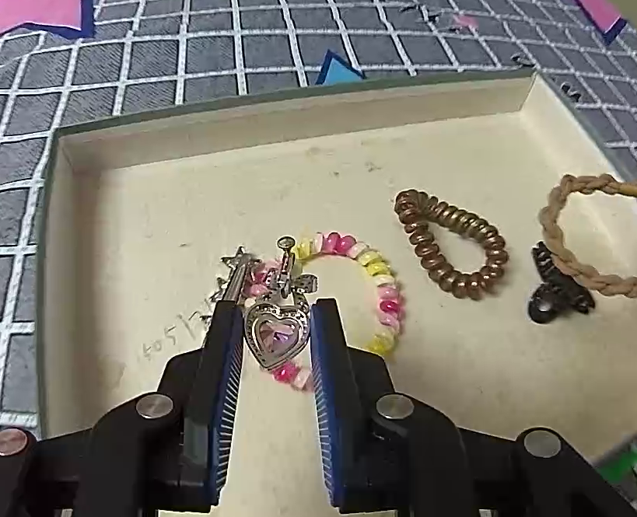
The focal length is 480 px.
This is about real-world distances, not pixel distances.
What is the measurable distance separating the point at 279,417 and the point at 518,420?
98 mm

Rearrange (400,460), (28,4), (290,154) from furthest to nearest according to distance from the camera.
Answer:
(28,4)
(290,154)
(400,460)

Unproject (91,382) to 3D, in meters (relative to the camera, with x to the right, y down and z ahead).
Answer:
(-0.088, 0.052, 0.170)

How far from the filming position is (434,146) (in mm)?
264

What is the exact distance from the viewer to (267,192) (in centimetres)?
23.3

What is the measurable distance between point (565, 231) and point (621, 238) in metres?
0.036

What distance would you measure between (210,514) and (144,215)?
138 millimetres

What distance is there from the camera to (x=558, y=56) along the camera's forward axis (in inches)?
13.81

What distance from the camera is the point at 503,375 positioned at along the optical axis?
192mm

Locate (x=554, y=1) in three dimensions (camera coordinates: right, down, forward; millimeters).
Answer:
(266, -267, 421)

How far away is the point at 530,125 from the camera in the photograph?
285 mm

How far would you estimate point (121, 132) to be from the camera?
8.44 inches

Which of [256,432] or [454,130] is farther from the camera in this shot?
[454,130]

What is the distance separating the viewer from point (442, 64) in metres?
0.317

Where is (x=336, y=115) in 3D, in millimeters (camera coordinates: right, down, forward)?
(10, -76, 250)

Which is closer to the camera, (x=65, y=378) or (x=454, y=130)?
(x=65, y=378)

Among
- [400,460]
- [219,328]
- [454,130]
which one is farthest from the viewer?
[454,130]

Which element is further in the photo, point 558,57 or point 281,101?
point 558,57

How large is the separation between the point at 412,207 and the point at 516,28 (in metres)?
0.271

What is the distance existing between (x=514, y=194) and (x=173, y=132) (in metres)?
0.186

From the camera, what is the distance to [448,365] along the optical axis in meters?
0.192

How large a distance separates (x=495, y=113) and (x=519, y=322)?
147 millimetres

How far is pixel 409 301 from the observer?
20.7 centimetres
